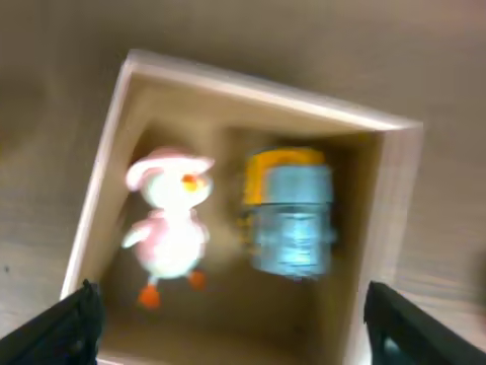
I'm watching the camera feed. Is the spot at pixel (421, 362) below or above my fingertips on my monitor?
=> below
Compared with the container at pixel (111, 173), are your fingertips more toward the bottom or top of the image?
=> bottom
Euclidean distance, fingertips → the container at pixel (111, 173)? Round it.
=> 16 cm
